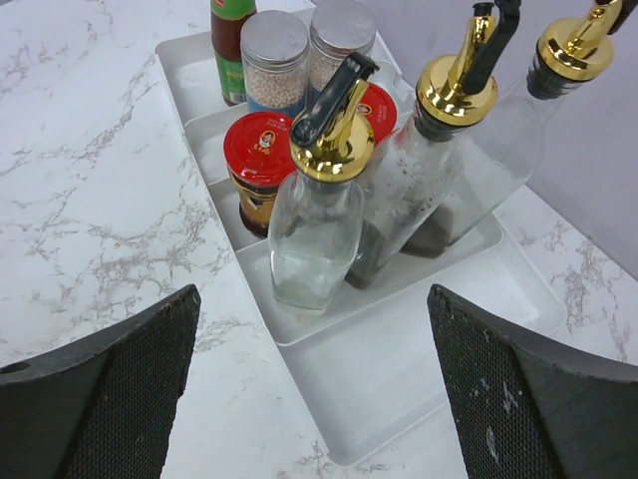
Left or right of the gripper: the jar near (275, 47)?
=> left
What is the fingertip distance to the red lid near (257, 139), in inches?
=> 7 in
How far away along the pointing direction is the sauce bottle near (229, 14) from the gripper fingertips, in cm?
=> 31 cm
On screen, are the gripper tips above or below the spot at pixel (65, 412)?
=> above
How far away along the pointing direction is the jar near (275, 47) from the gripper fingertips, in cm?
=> 25 cm
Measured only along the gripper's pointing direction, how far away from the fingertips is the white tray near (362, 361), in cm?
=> 8 cm
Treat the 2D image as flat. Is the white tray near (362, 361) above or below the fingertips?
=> below
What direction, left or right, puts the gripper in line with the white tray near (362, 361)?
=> right
